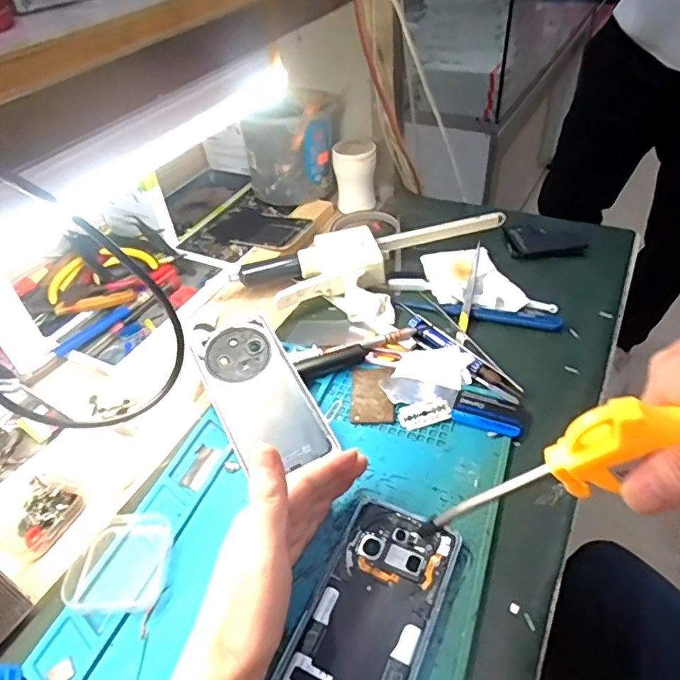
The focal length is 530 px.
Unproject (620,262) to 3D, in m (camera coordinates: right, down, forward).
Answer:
(0.303, -0.084, 0.576)

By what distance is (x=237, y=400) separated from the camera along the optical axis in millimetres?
450

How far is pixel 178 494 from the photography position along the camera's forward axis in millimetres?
404

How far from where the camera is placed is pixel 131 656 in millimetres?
326

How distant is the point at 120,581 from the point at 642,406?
0.333m

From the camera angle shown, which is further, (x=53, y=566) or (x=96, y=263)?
(x=96, y=263)

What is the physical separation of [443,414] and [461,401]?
0.069ft

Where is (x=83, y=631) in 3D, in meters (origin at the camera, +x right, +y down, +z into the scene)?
(-0.162, 0.184, 0.337)

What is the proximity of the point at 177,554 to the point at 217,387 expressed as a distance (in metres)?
0.138

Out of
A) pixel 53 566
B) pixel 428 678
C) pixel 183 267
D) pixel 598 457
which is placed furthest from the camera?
pixel 183 267

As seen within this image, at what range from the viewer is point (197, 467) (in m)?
0.423

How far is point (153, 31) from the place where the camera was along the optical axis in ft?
1.038

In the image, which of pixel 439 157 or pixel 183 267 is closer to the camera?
pixel 183 267

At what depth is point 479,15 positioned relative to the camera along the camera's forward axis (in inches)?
44.06

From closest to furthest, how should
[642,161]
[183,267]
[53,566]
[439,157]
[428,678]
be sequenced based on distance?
[428,678], [53,566], [183,267], [642,161], [439,157]

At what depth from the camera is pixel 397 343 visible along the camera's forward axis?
0.505 metres

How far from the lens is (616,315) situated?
51.4 centimetres

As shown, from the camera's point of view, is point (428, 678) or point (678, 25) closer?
point (428, 678)

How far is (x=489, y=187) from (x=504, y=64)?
27.0 centimetres

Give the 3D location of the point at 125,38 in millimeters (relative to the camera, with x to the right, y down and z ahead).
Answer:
(-121, -171, 302)

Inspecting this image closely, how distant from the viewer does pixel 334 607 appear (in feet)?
1.085

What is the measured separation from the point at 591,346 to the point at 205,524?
0.369 meters

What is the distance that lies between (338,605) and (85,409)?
0.294 metres
